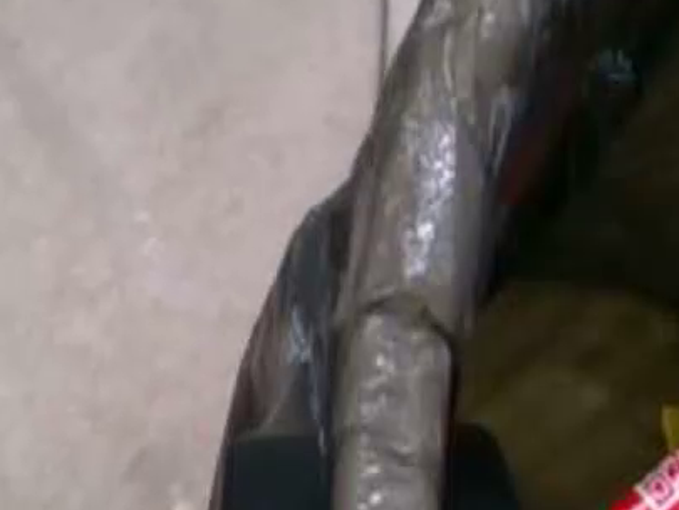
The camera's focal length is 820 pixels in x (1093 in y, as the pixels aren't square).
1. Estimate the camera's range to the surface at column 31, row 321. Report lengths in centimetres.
about 81.7 centimetres
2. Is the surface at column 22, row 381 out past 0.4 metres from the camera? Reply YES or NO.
YES
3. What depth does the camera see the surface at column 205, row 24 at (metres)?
about 1.124 metres
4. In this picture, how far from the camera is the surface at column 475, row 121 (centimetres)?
about 12.9 centimetres
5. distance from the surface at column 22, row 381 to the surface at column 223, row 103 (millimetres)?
about 369 millimetres
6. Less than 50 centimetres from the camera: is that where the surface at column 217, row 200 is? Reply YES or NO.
NO
